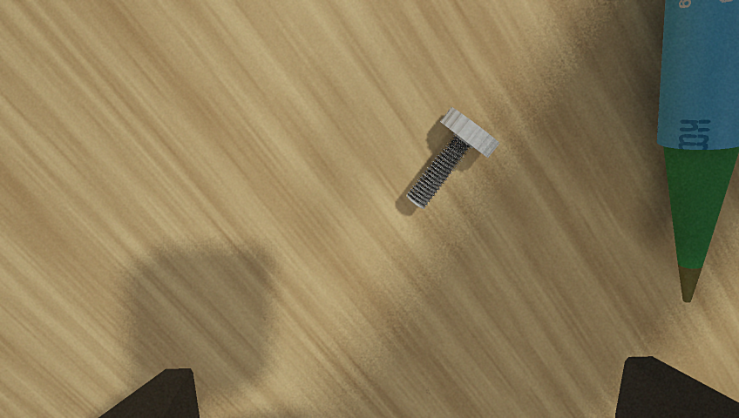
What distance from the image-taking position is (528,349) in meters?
0.142

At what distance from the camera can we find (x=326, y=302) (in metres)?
0.135

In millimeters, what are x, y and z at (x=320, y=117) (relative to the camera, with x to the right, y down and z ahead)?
(-12, -23, 119)

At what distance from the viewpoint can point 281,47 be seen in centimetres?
11.4

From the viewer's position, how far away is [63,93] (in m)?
0.116

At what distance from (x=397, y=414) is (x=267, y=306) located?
5.3 cm

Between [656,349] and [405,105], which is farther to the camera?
[656,349]

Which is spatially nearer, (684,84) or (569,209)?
(684,84)

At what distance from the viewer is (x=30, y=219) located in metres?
0.125

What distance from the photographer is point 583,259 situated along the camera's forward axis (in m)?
0.133

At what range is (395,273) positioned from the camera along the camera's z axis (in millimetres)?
133

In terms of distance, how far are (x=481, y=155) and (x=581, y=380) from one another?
3.07 inches

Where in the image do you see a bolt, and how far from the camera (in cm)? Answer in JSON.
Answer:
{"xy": [450, 156], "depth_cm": 11.4}

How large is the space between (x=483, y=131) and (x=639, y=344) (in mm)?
87

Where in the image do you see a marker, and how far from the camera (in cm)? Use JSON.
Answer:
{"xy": [698, 122], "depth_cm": 10.6}

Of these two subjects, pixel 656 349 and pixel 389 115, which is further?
pixel 656 349

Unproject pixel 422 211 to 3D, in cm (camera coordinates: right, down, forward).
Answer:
(1.4, 0.1, 12.8)

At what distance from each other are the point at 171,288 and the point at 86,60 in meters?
0.061

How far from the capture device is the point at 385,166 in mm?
124
